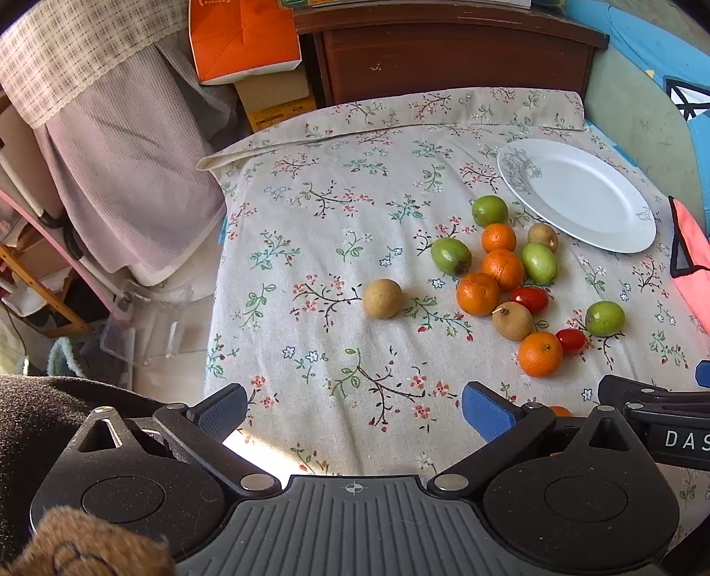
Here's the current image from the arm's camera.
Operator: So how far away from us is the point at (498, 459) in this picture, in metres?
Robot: 0.065 metres.
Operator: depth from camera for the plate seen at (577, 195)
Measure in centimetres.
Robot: 29.1 centimetres.
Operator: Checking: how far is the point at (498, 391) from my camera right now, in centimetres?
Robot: 20.1 centimetres.
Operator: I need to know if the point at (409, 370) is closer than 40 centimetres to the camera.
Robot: Yes.
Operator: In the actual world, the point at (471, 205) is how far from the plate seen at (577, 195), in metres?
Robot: 0.136 metres.
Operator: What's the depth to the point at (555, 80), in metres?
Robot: 0.369 metres.
